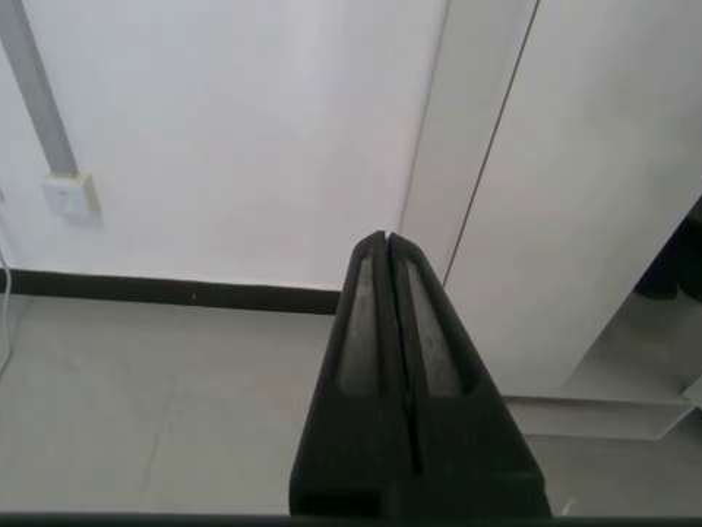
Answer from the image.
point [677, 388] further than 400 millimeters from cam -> Yes
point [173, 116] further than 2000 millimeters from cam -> No
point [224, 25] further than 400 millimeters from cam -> Yes
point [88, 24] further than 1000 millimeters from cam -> No
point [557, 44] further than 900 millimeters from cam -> No
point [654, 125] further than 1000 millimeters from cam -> No
